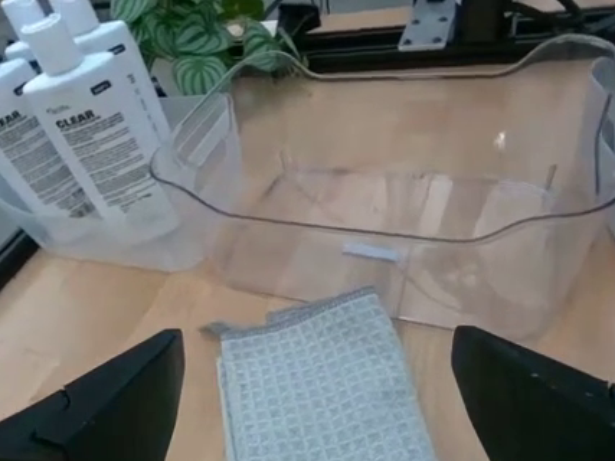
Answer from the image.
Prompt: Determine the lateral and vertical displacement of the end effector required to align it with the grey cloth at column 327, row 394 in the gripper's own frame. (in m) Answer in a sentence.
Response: For a straight-on approach to the grey cloth at column 327, row 394, shift the end effector 0.019 m to the right and 0.098 m down.

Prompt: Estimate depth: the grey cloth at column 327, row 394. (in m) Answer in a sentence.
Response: Looking through the camera, the grey cloth at column 327, row 394 is about 0.251 m away.

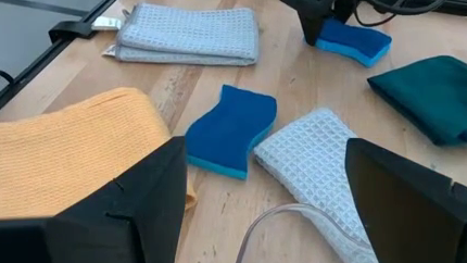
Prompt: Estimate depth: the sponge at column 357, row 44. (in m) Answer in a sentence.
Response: Looking through the camera, the sponge at column 357, row 44 is about 0.461 m away.

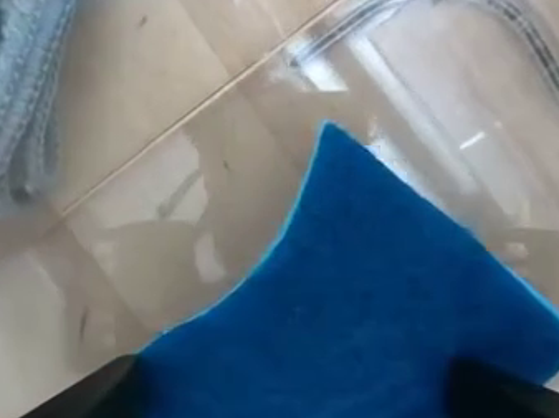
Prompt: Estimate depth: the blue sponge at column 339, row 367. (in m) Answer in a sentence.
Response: Looking through the camera, the blue sponge at column 339, row 367 is about 0.103 m away.

